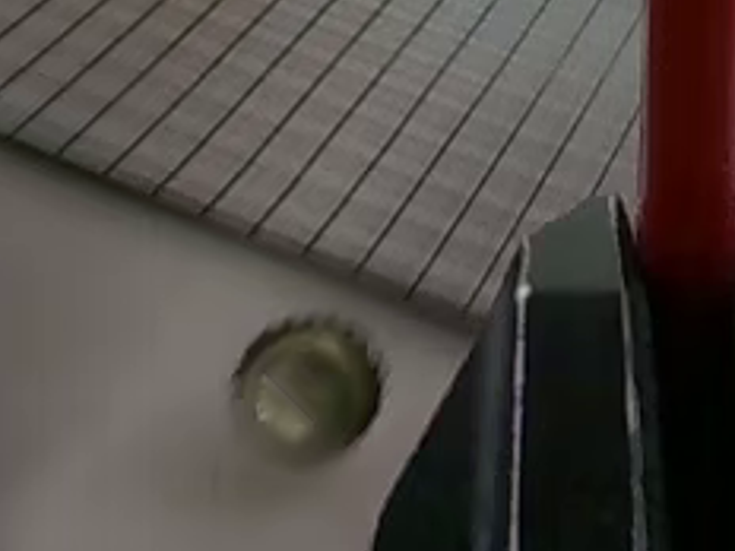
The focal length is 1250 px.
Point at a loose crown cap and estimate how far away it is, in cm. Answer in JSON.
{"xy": [305, 381], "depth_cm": 24.2}
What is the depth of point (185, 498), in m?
0.224
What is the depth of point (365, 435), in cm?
23.6
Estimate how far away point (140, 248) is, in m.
0.262
